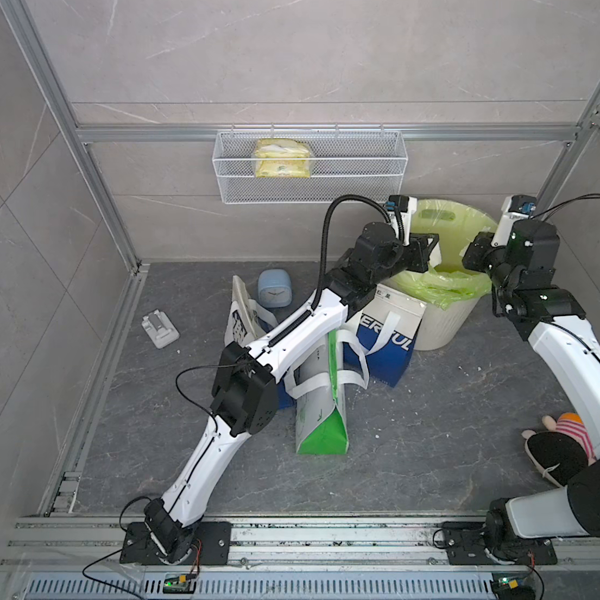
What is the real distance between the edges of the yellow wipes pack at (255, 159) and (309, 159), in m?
0.121
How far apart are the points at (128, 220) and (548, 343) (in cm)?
107.9
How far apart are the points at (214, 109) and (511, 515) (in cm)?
98.4
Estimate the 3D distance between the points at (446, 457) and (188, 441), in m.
0.568
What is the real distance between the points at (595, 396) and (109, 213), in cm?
113.0
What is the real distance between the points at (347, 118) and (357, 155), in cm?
8.6
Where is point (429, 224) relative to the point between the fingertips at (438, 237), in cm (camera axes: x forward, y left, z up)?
16.2, -3.5, 5.5
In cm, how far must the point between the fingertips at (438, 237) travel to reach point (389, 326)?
20.7
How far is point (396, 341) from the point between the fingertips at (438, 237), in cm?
23.4
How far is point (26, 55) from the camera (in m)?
0.792
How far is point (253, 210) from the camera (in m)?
1.128
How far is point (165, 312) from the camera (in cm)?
110.0
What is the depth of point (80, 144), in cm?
93.9
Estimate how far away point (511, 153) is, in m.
1.003
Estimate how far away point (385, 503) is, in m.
0.801
